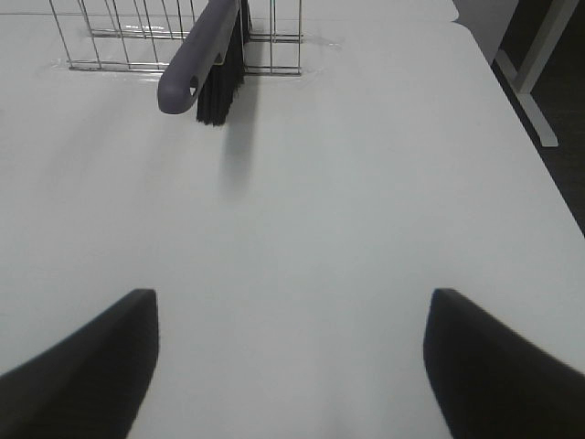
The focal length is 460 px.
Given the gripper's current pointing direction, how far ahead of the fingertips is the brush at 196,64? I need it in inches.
11.8 inches

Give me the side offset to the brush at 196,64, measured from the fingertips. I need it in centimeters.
Left 7.4 centimeters

